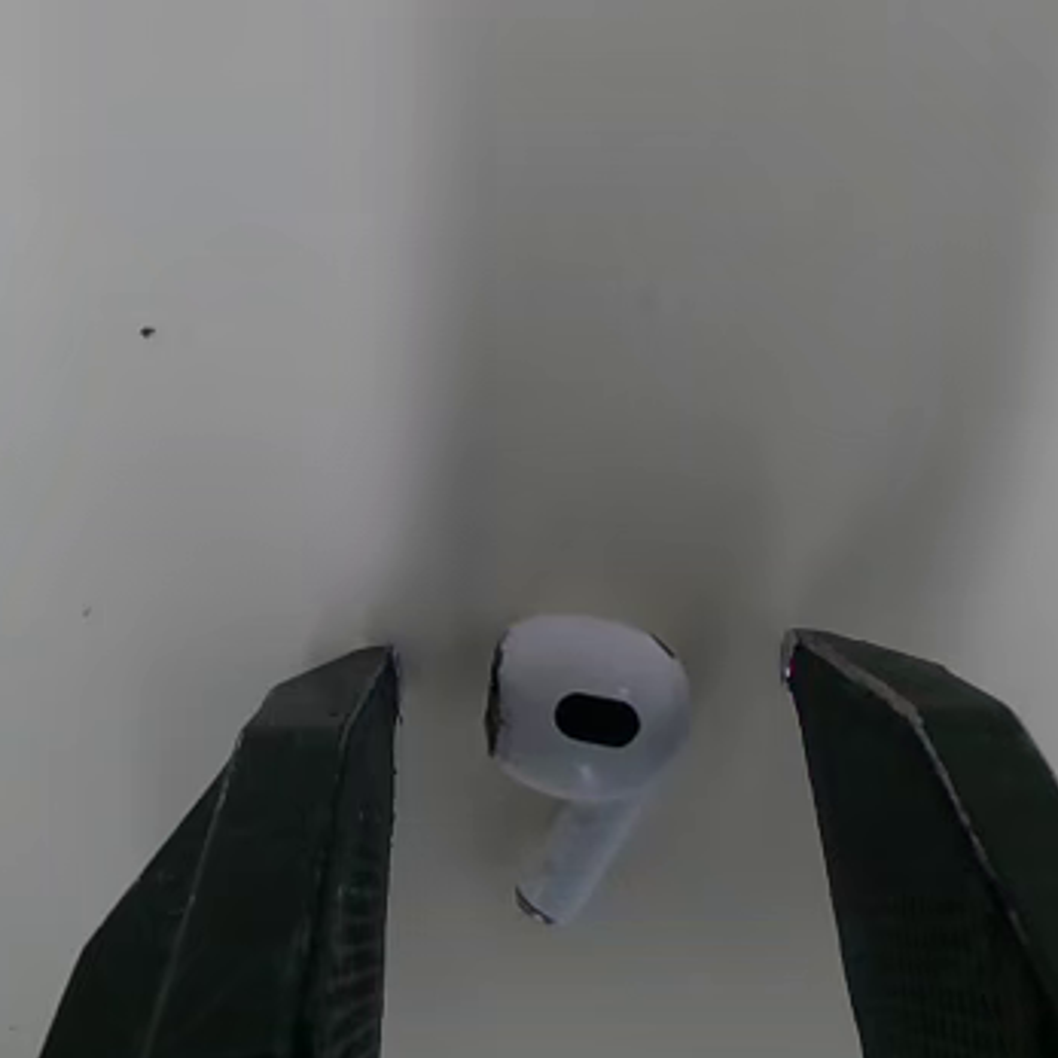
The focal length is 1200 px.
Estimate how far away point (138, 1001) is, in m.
0.063
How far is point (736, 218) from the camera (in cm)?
9.1
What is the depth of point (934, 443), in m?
0.098
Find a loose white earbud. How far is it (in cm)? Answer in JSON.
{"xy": [583, 733], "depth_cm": 10.0}
